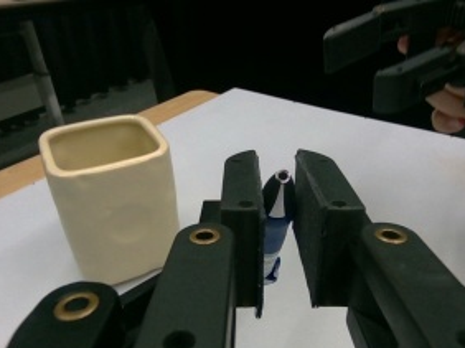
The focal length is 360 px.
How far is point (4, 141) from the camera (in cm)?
188.3
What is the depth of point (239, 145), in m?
0.488
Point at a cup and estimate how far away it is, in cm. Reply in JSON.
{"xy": [106, 154], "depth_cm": 29.7}
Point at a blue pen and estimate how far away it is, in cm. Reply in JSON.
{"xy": [277, 188], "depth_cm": 8.8}
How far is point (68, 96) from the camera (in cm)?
214.6
